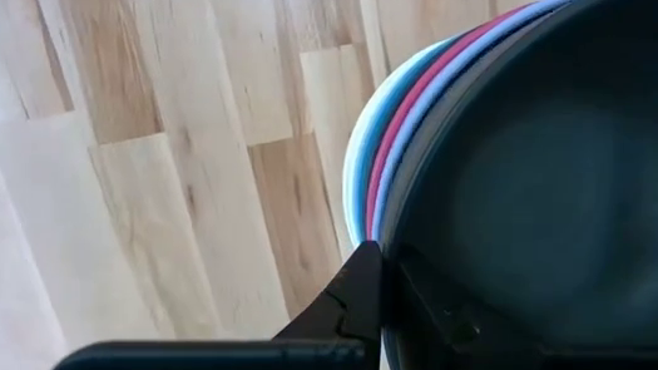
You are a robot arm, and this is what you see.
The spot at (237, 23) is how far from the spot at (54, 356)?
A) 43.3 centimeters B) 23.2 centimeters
B
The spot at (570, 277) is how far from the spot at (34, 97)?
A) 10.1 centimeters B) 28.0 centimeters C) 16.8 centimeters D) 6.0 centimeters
B
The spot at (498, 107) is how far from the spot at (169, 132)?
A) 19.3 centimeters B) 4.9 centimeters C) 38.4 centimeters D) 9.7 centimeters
A
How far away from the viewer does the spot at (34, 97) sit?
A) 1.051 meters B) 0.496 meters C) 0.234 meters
C
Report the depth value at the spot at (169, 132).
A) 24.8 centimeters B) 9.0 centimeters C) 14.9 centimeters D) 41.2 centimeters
A
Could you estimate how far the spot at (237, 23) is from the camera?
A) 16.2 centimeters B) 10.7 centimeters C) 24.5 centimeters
C
